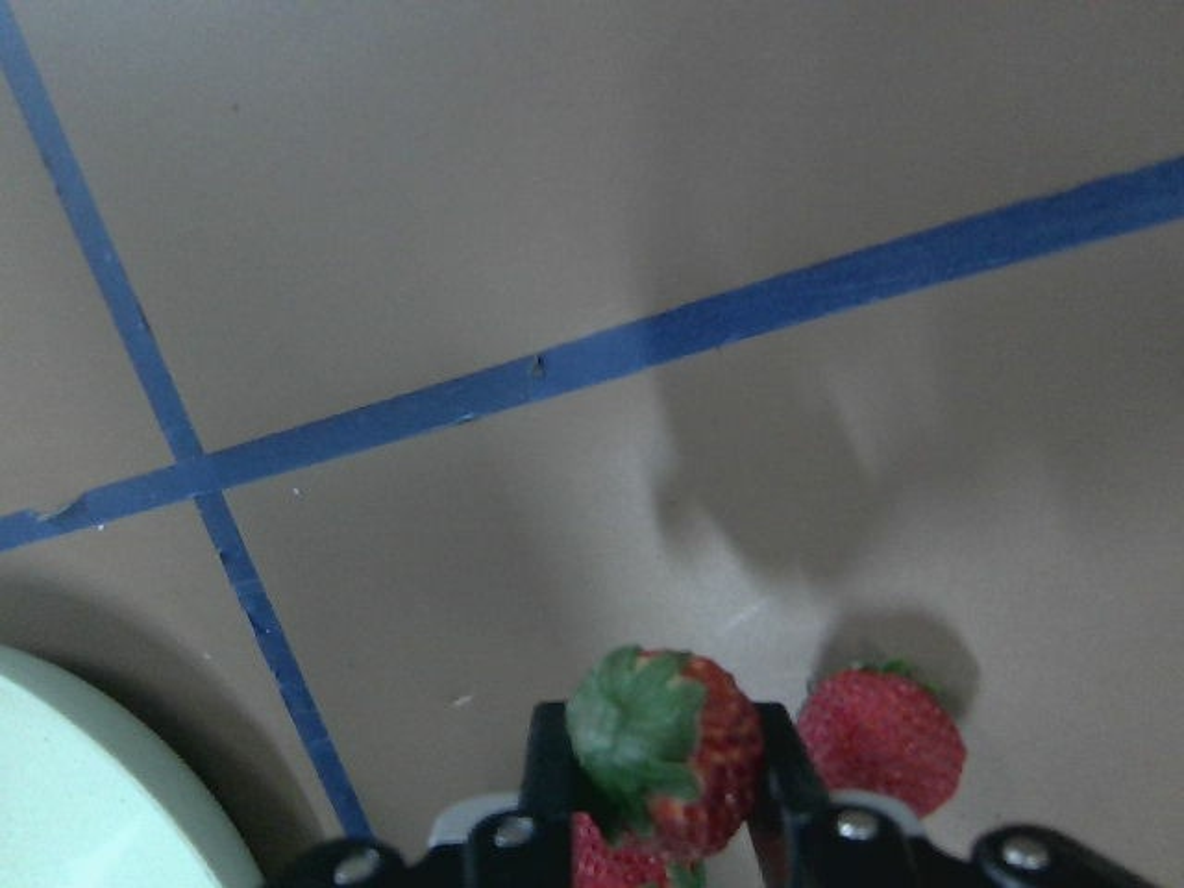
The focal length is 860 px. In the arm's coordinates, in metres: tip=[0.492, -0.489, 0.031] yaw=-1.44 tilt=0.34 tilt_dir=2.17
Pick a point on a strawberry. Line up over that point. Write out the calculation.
Strawberry: at (877, 731)
Going straight down, the gripper lands at: (659, 756)
Gap right in the picture ≈ 0.039 m
Gap up in the picture ≈ 0.003 m
Picture right, in the arm's axes = (cos(yaw), sin(yaw)) = (cos(-1.44), sin(-1.44)) = (0.130, -0.991)
Picture up, in the arm's axes = (-sin(yaw), cos(yaw)) = (0.991, 0.130)
Move = gap right × picture right + gap up × picture up = 0.039 × (0.130, -0.991) + 0.003 × (0.991, 0.130) = (0.008, -0.038) m
Goal = tip + move = (0.492, -0.489) + (0.008, -0.038) = (0.500, -0.527) m
Length of the move = √(0.008² + (-0.038)²) = 0.039 m
Lined up to begin with (within 0.02 m)? 0.039 ≥ 0.02, so no
